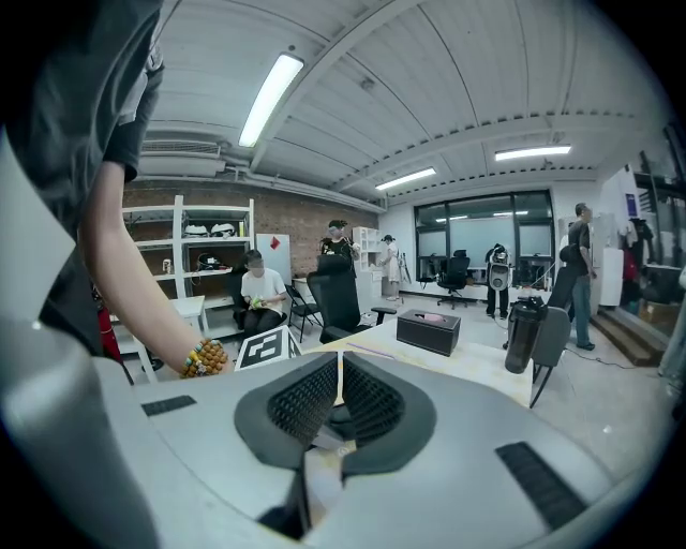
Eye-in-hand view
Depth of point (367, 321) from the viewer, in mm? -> roughly 2909 mm
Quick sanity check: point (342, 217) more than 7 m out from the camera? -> nope
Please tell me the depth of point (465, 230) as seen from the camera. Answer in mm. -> roughly 3483 mm
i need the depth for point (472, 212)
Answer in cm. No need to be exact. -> roughly 331 cm
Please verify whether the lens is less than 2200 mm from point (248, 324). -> yep
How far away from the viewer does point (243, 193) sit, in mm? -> roughly 2552 mm
